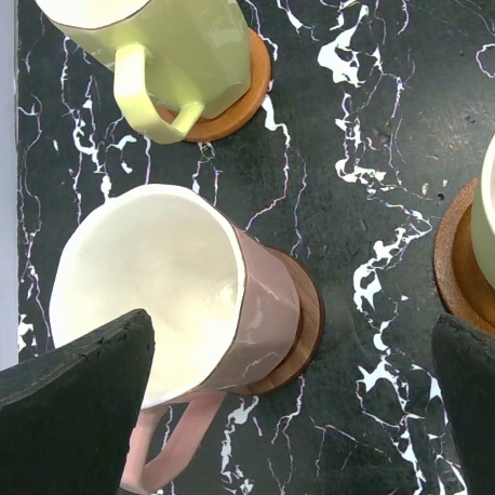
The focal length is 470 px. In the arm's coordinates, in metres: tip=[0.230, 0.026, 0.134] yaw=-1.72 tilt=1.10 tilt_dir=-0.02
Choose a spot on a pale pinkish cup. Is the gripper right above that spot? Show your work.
Pale pinkish cup: at (159, 256)
Spot straight below the gripper: (348, 337)
Offset right in the picture ≈ -0.071 m
Offset up in the picture ≈ 0.032 m
Picture right, in the arm's axes = (cos(yaw), sin(yaw)) = (cos(-1.72), sin(-1.72)) = (-0.149, -0.989)
Picture up, in the arm's axes = (-sin(yaw), cos(yaw)) = (0.989, -0.149)
Move = offset right * picture right + offset up * picture up = -0.071 * (-0.149, -0.989) + 0.032 * (0.989, -0.149) = (0.042, 0.065) m
New position = tip + move = (0.230, 0.026) + (0.042, 0.065) = (0.272, 0.091) m
Length of the move = sqrt(0.042^2 + 0.065^2) = 0.077 m
Lined up (within 0.02 m)? 0.077 >= 0.02, so no
